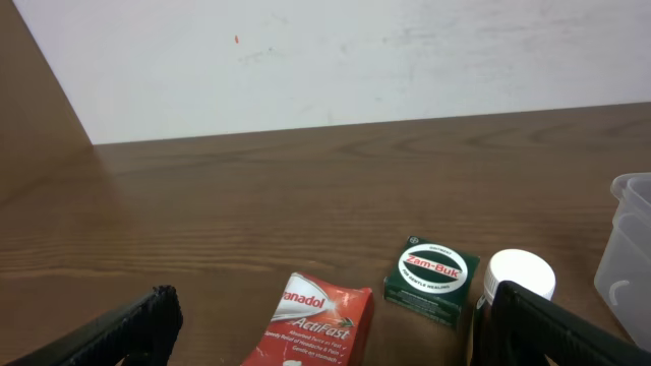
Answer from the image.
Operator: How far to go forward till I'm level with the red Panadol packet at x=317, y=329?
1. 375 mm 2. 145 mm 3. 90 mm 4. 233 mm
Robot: 3
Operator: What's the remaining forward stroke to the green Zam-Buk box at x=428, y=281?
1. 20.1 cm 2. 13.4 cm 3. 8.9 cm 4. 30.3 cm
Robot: 2
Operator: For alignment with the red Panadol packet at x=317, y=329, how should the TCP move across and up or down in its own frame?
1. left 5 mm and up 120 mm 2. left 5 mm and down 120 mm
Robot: 2
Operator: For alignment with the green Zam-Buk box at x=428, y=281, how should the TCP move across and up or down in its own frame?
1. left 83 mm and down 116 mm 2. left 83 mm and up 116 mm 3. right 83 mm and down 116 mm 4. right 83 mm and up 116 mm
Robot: 3
